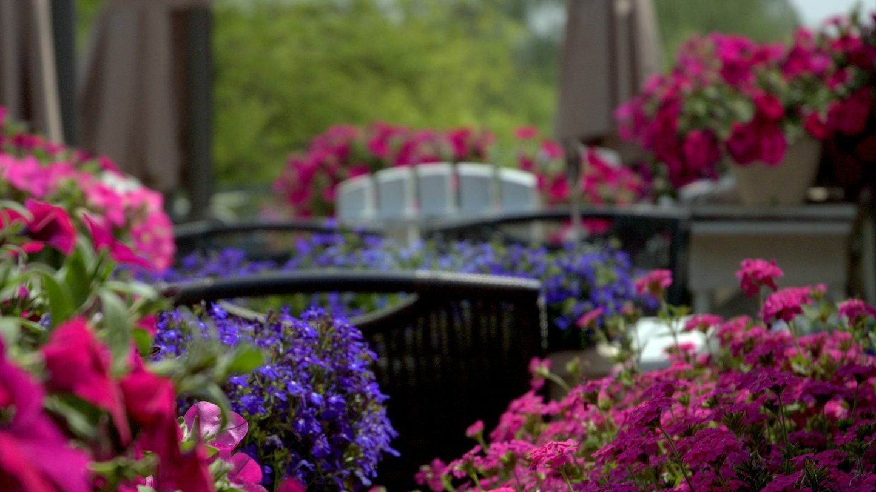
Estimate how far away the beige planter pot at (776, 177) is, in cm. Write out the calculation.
Edge pixels: (736, 186), (820, 154)
Physical size: about 37.7 cm
Size in pixels = sqrt((820 - 736)^2 + (186 - 154)^2) = 90 px
Focal length: about 1180 px
Depth = focal length * physical size / size in pixels = 1180 * 37.7 / 90 = 494.3 cm
